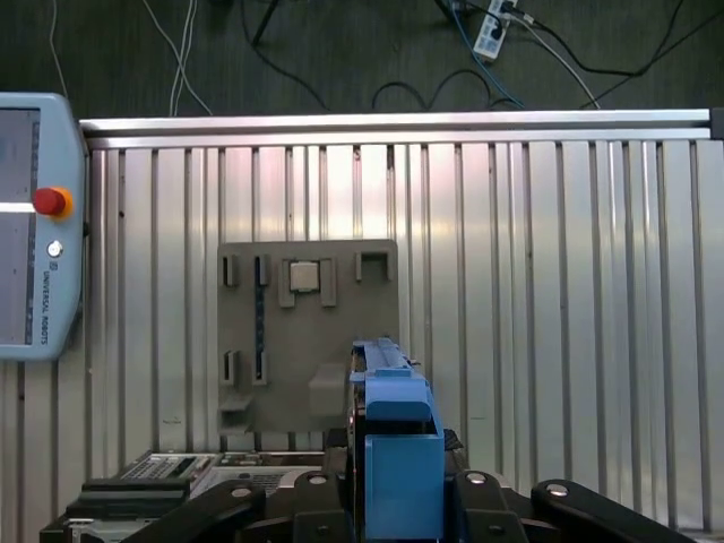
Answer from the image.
[request] How much distance separates the camera from the grey fixture plate seen at (x=307, y=341)? In millimeters, please.
[reply] 514 mm or so.
[request] How much distance separates the camera from the teach pendant seen at (x=34, y=226)? In millimeters, please.
[reply] 492 mm or so.
[request] How much distance separates the camera from the spot at pixel (x=459, y=96)? In millimeters, please.
[reply] 1383 mm or so.
[request] How much distance separates the camera from the spot at pixel (x=660, y=24)? In millimeters, please.
[reply] 1394 mm or so.
[request] How much distance separates the camera from the spot at pixel (x=214, y=139)? In millimeters, please.
[reply] 530 mm or so.
[request] How much distance separates the camera from the spot at pixel (x=591, y=152)? In millimeters, please.
[reply] 532 mm or so.
[request] the spot at pixel (x=626, y=361) further than 900 mm from cam
[reply] No.
